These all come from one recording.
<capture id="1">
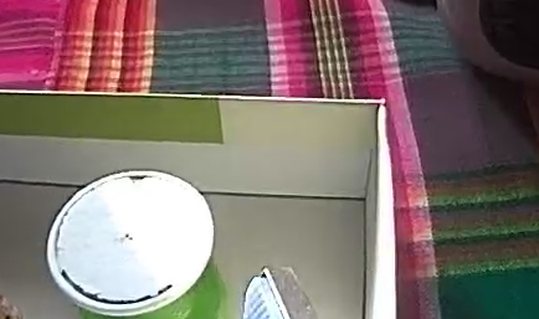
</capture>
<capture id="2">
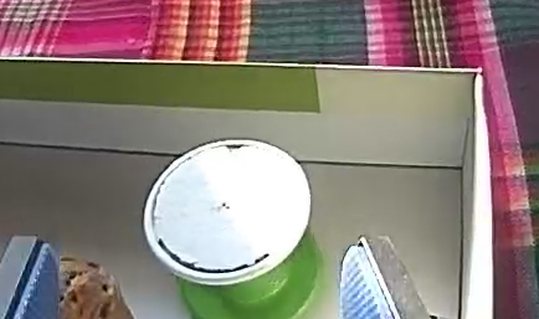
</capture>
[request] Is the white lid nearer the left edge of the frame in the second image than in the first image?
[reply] No
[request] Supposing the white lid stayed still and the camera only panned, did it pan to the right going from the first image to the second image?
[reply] No
